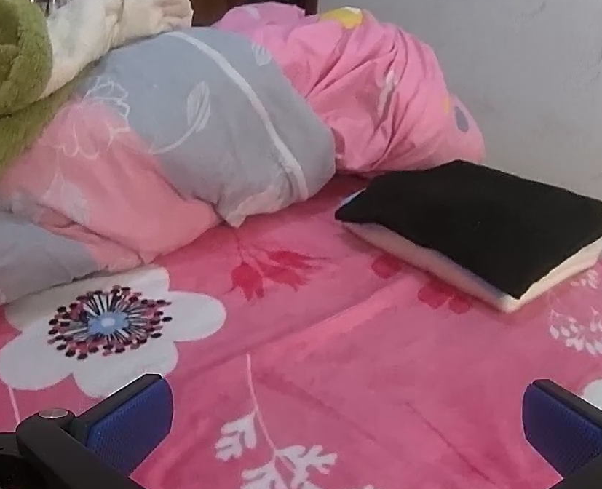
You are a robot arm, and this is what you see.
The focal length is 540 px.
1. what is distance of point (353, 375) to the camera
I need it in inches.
about 18.5 inches
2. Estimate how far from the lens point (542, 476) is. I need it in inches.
about 13.7 inches
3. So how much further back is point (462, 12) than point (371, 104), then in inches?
about 29.2 inches
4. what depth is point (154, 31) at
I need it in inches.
about 25.3 inches
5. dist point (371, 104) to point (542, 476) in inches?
about 23.5 inches
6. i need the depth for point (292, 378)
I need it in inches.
about 18.3 inches
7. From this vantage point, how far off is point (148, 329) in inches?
about 21.0 inches
